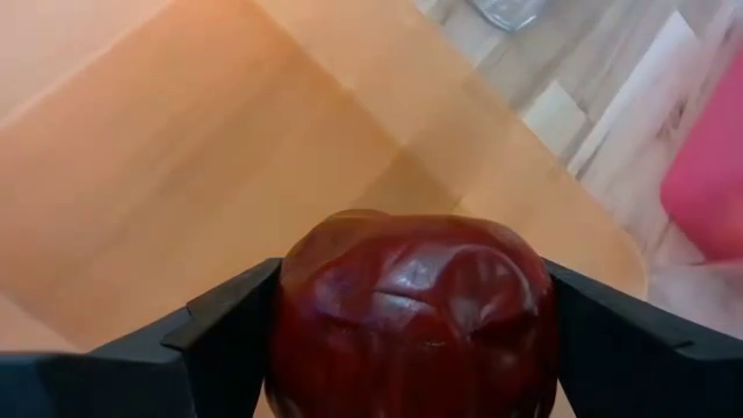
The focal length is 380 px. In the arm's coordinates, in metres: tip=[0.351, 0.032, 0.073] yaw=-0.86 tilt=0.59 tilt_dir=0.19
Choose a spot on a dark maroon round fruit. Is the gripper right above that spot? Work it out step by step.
Dark maroon round fruit: pixel (412, 314)
Spot straight below the gripper: (408, 278)
Gap right in the picture ≈ -0.014 m
Gap up in the picture ≈ -0.007 m
Picture right, in the arm's axes = (cos(yaw), sin(yaw)) = (cos(-0.86), sin(-0.86)) = (0.652, -0.758)
Picture up, in the arm's axes = (-sin(yaw), cos(yaw)) = (0.758, 0.652)
Move = gap right * picture right + gap up * picture up = -0.014 * (0.652, -0.758) + (-0.007) * (0.758, 0.652) = (-0.014, 0.006) m
Goal = tip + move = (0.351, 0.032) + (-0.014, 0.006) = (0.337, 0.038) m
Distance to move = sqrt((-0.014)^2 + 0.006^2) = 0.015 m
Lined up (within 0.02 m)? 0.015 < 0.02, so yes
